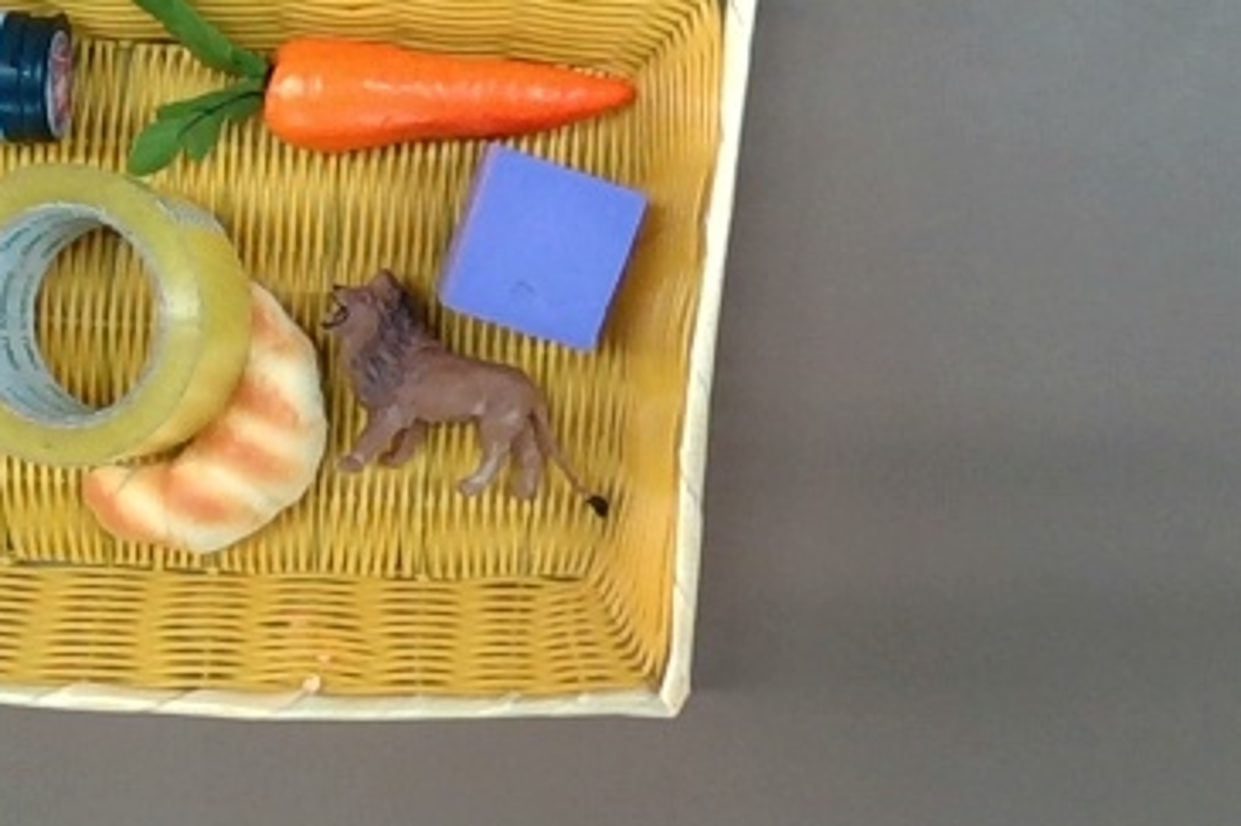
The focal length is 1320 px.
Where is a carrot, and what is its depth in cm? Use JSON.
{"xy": [334, 93], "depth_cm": 49.6}
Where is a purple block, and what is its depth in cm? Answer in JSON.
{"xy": [545, 236], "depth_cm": 48.2}
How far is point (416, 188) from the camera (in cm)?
53.7
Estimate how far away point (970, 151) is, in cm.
54.5
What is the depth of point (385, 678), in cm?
52.3
